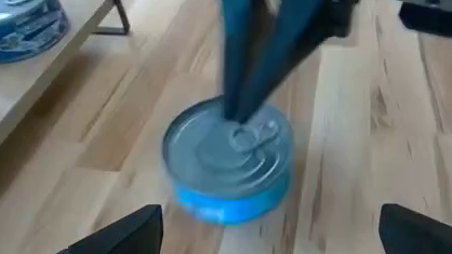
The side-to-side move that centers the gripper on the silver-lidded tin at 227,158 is 19 millimetres to the left.
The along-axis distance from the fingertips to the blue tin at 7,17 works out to 181 millimetres.
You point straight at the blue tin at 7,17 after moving 186 millimetres to the left and 68 millimetres up.
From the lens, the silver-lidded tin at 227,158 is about 197 millimetres away.
